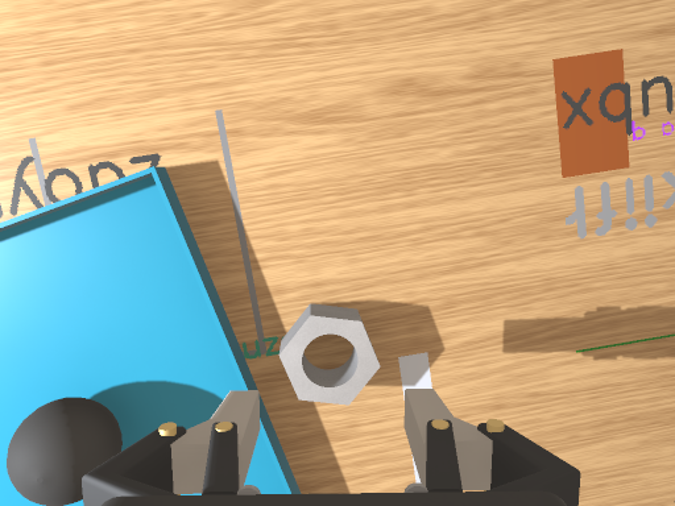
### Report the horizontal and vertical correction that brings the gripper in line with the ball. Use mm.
left: 105 and down: 27

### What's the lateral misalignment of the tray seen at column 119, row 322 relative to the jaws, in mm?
left: 96

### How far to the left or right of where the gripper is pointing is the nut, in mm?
left: 2

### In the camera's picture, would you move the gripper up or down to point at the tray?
up

